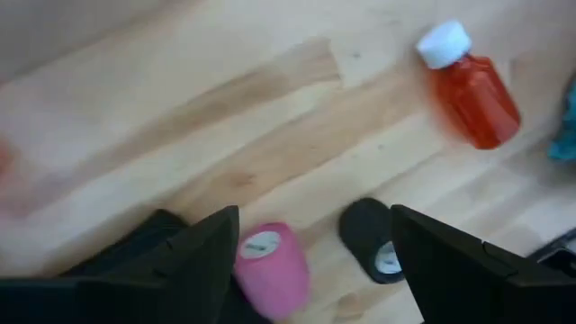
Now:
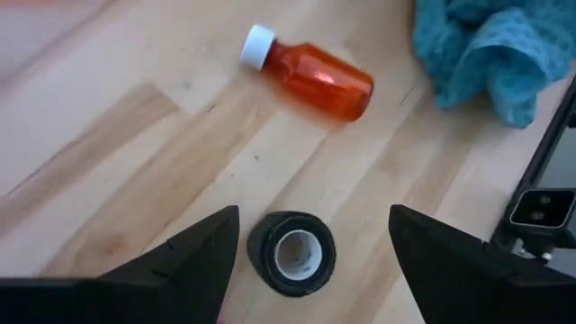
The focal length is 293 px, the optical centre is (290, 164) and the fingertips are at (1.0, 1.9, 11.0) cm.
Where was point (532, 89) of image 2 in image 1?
out of view
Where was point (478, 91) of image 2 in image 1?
out of view
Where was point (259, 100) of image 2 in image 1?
[409, 93]
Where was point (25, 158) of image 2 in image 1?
[195, 81]
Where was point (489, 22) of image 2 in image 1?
out of view
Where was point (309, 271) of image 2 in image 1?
[392, 266]
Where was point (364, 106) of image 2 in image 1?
[500, 141]
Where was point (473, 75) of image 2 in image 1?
out of view
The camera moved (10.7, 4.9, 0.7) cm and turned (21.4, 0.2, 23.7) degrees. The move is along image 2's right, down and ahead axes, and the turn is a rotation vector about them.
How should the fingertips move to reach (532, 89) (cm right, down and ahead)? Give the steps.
Same point in image 1: out of view, so can't triangulate
Depth by eye ≈ 22.3 cm
Right of the camera ≈ 18.7 cm
Down from the camera ≈ -5.8 cm
From the fingertips = (right, down, depth) - fingertips = (18.7, -5.8, 22.3) - (1.0, 1.9, 11.0) = (17.7, -7.7, 11.3) cm
Would closing now pinch that exact spot? no
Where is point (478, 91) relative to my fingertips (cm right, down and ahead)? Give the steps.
Same point in image 1: out of view, so can't triangulate
Depth by eye ≈ 28.1 cm
Right of the camera ≈ 18.3 cm
Down from the camera ≈ -7.2 cm
From the fingertips = (right, down, depth) - fingertips = (18.3, -7.2, 28.1) - (1.0, 1.9, 11.0) = (17.3, -9.1, 17.1) cm
Would closing now pinch that exact spot? no
